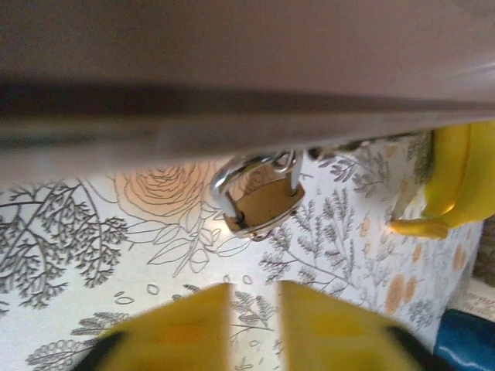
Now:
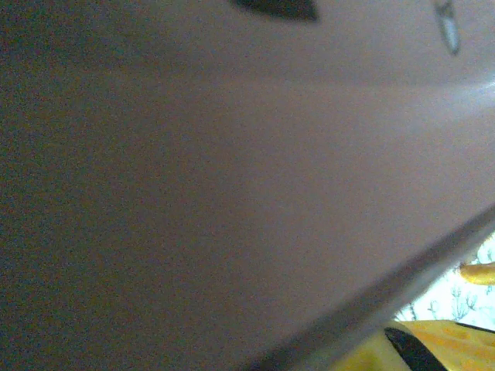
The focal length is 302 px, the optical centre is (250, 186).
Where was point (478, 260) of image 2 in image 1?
[403, 217]
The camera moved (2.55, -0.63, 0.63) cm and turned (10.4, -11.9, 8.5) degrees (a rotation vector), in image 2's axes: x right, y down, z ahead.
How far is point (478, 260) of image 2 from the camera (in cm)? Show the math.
Same point in image 1: (403, 217)
Lens distortion: small
With the camera's turn undone = (403, 217) rotated by (-10.4, 11.9, -8.5) degrees = (507, 250)
Disparity in x = 507 - 478 = 29 px
Pixels from centre = 507 - 250 = 257 px
Depth = (focal length × move right - pixels from centre × move ahead) / disparity = (302 × 2.55 - 257 × 0.63) / 29 = (770.1 - 161.91) / 29 = 608.19 / 29 = 21.0 cm
